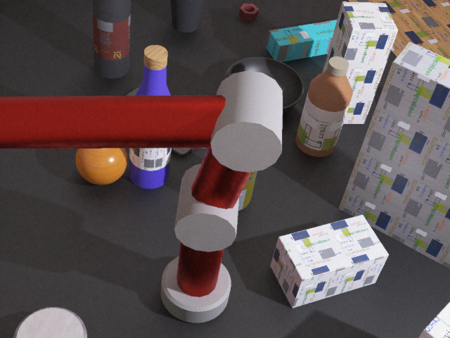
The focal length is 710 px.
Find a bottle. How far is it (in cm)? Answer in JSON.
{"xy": [325, 110], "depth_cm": 106.4}
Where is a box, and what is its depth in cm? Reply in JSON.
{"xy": [300, 41], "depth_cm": 127.4}
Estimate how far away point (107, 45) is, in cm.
115.4
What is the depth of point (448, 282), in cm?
99.8
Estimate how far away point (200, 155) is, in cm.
110.9
